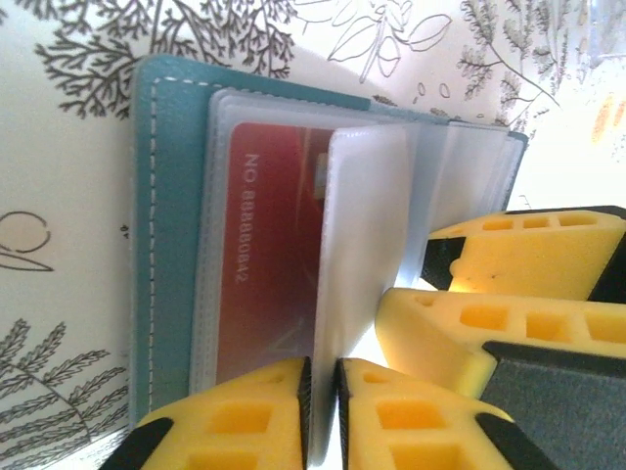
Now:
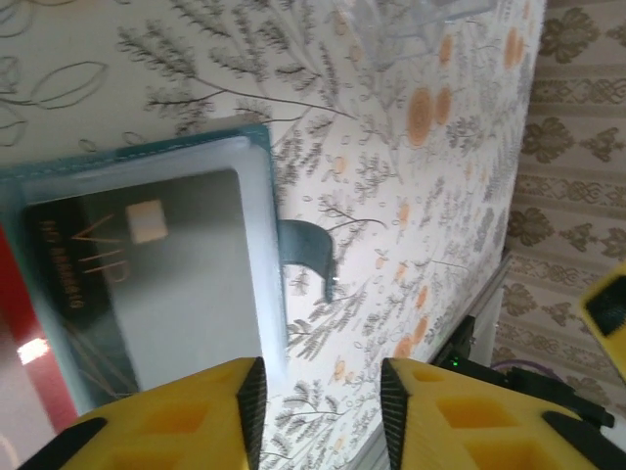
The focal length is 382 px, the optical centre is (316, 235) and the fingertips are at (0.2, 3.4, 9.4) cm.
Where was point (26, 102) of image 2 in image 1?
[405, 41]
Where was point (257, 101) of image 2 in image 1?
[515, 77]
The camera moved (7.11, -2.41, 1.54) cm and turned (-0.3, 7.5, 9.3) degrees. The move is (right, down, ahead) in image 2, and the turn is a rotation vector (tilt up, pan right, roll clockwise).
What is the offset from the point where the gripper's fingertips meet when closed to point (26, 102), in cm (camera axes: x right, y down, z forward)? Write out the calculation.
In image 1: (405, 41)
Lens distortion: small
Without the rotation = (405, 41) rotated by (0.3, -7.5, -9.3) degrees = (322, 34)
Shift in x = 322 - 26 = 296 px
Pixels from centre = 322 - 316 = 6 px
Depth = (focal length × move right - pixels from centre × move ahead) / shift = (382 × 7.11 - 6 × 1.54) / 296 = (2716.02 - 9.24) / 296 = 2706.78 / 296 = 9.1 cm
Right of the camera = (x - centre x) × depth / focal length = (26 - 316) × 9.1 / 382 = -6.9 cm
Down from the camera = (y - centre y) × depth / focal length = (102 - 235) × 9.1 / 382 = -3.2 cm
Offset = (right, down, depth) - fingertips = (-6.9, -3.2, 9.1) - (0.2, 3.4, 9.4) = (-7.1, -6.6, -0.3) cm
Between the fingers? no
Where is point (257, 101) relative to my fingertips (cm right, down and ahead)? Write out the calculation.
In image 1: (515, 77)
Lens distortion: small
Without the rotation = (515, 77) rotated by (0.3, -7.5, -9.3) degrees = (430, 58)
Shift in x = 430 - 257 = 173 px
Pixels from centre = 430 - 316 = 114 px
Depth = (focal length × move right - pixels from centre × move ahead) / shift = (382 × 7.11 - 114 × 1.54) / 173 = (2716.02 - 175.56) / 173 = 2540.46 / 173 = 14.7 cm
Right of the camera = (x - centre x) × depth / focal length = (257 - 316) × 14.7 / 382 = -2.3 cm
Down from the camera = (y - centre y) × depth / focal length = (101 - 235) × 14.7 / 382 = -5.2 cm
Offset = (right, down, depth) - fingertips = (-2.3, -5.2, 14.7) - (0.2, 3.4, 9.4) = (-2.5, -8.6, 5.3) cm
Between the fingers? no
